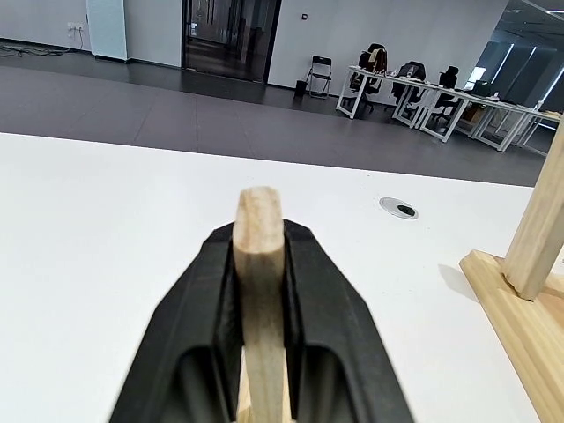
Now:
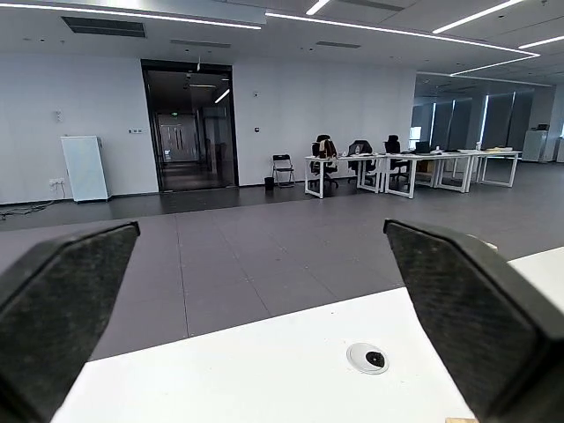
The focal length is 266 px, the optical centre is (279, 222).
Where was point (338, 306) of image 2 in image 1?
[374, 173]
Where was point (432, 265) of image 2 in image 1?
on the gripper
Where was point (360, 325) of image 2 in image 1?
[394, 189]
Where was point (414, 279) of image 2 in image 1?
on the gripper
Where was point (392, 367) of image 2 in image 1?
[420, 218]
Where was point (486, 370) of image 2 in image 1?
on the gripper
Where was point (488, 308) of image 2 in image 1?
on the gripper
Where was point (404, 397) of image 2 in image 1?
[429, 236]
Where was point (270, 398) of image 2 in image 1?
[307, 206]
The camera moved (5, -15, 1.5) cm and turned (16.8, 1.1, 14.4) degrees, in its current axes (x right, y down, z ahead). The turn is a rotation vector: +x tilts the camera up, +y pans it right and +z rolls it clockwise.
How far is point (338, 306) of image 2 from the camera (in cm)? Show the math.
Same point in image 1: (374, 173)
Lens distortion: small
With the camera's turn undone = (374, 173) rotated by (-16.8, -1.1, -14.4) degrees = (361, 230)
Parallax in y = 230 - 306 = -76 px
Pixels from centre = 230 - 222 = 8 px
Depth = (focal length * move down - pixels from centre * move ahead) / parallax = (266 * (-15) - 8 * 1.5) / (-76) = (-3990 - 12) / (-76) = -4002 / (-76) = 52.7 cm
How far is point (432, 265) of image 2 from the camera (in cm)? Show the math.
Same point in image 1: it moves with the camera, so can't triangulate
Estimated depth: about 7.0 cm
